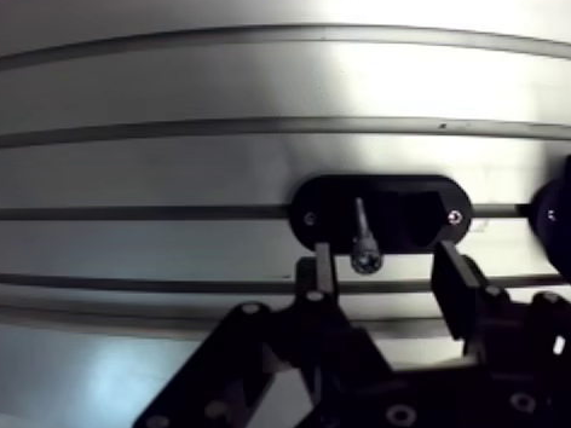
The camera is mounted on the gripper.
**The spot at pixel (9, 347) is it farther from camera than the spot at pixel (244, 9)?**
Yes.

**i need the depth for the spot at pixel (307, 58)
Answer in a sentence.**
It's 23.3 cm away.

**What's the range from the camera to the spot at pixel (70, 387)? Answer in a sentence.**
It's about 30.8 cm away.

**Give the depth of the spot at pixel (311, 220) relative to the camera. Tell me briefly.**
About 25.3 cm from the camera.

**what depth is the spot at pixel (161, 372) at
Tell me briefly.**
Estimated at 29.6 cm.

